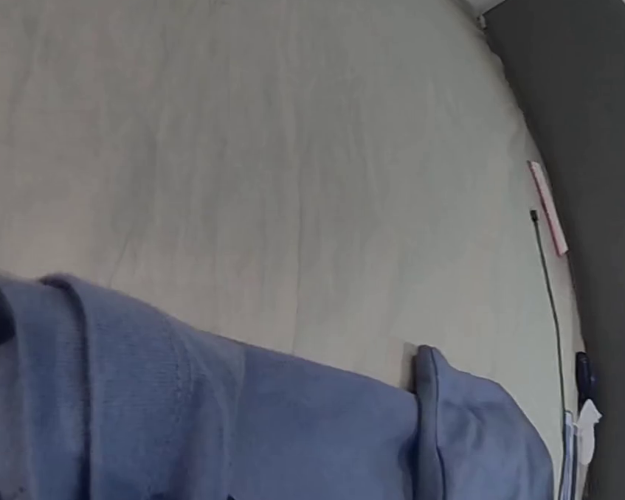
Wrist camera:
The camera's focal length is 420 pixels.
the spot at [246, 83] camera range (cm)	19.9
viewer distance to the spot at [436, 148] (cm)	37.4
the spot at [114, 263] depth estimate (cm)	11.9
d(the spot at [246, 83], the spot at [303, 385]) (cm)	14.3
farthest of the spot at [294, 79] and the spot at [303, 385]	spot at [294, 79]
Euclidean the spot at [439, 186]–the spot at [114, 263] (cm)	28.8
